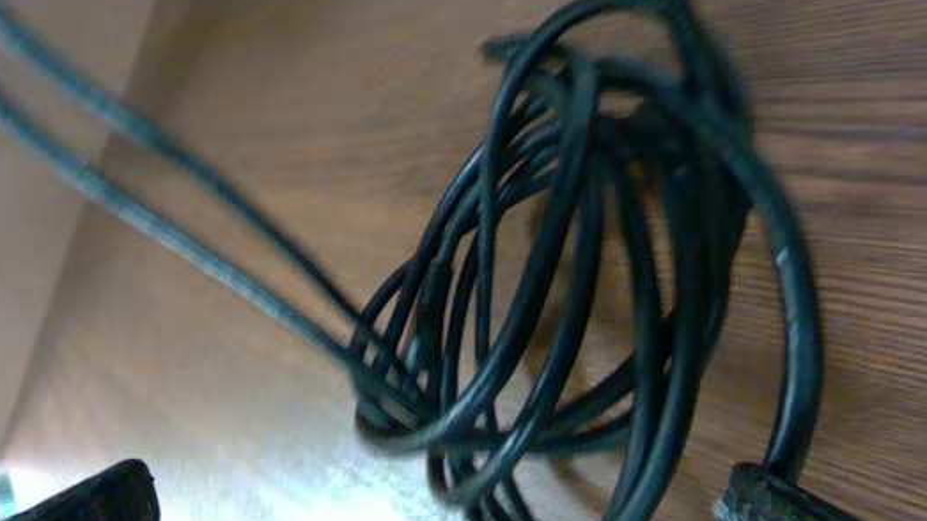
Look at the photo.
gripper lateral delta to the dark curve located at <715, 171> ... Right by 7.4 centimetres.
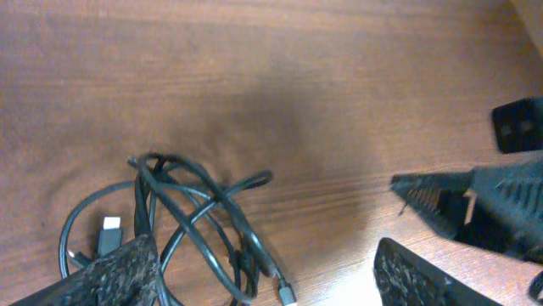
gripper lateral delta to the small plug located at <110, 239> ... Left by 14.7 centimetres.
